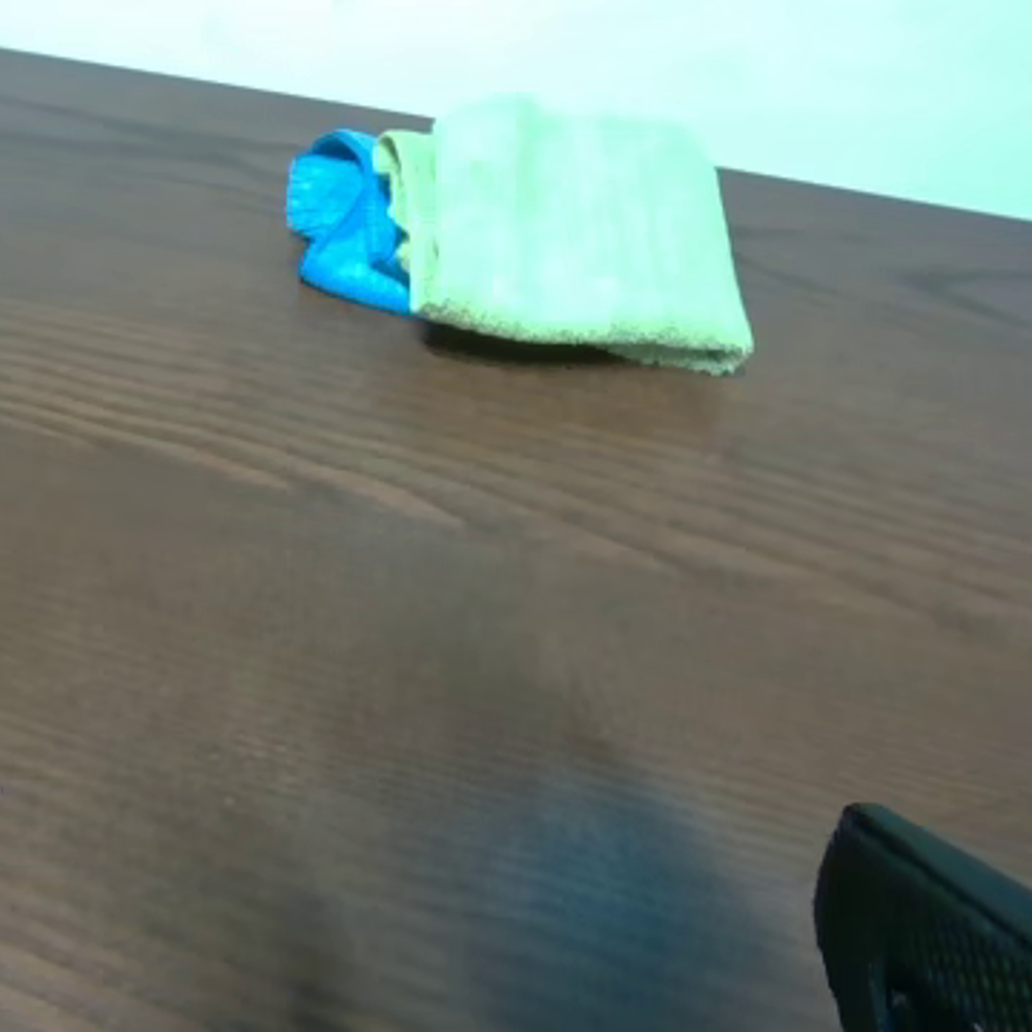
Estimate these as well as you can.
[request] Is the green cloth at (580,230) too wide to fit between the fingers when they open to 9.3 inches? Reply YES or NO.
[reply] NO
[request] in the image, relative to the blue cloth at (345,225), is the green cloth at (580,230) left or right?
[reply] Right
